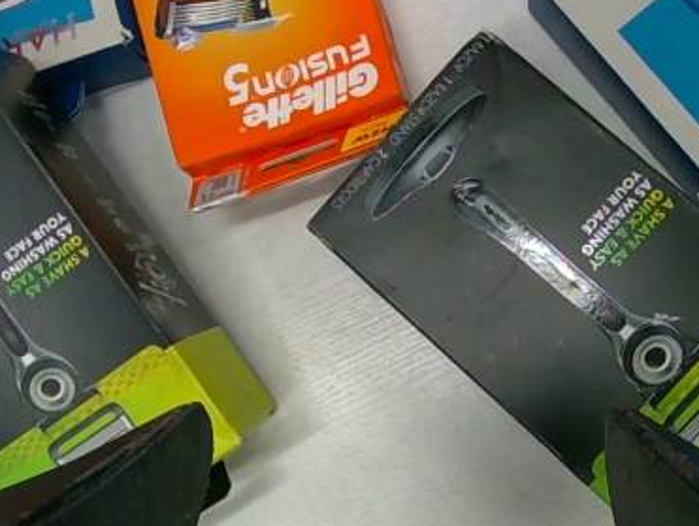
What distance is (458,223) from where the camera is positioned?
0.262 m

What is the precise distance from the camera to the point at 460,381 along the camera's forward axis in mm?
308

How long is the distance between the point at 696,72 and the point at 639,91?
0.070 feet

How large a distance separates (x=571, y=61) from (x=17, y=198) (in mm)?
222

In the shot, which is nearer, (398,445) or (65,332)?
(65,332)

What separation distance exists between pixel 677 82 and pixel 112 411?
0.792 ft

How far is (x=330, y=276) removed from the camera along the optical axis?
1.075ft

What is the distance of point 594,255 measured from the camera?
249 millimetres

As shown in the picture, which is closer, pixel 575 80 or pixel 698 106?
pixel 698 106

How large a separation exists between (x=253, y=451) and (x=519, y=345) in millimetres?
137

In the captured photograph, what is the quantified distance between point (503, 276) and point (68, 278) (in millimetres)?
156

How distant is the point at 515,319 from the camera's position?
0.829ft

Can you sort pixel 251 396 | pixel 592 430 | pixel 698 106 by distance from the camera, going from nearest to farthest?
pixel 592 430 → pixel 698 106 → pixel 251 396

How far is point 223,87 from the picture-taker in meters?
0.324

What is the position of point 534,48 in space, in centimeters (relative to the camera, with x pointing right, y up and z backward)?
(7.9, 9.1, -31.8)

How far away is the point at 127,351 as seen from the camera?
278 millimetres

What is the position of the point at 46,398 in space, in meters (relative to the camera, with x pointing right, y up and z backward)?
(-0.111, -0.051, -0.283)

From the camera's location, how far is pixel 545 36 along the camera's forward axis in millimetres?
317

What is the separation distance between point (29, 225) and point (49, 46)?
0.096 m

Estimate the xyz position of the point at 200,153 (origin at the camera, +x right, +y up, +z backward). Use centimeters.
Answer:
(-6.0, 4.4, -32.1)

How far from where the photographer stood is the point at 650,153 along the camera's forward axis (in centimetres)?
29.9

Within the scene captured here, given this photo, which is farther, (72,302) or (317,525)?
(317,525)

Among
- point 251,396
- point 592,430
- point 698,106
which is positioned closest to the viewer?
point 592,430
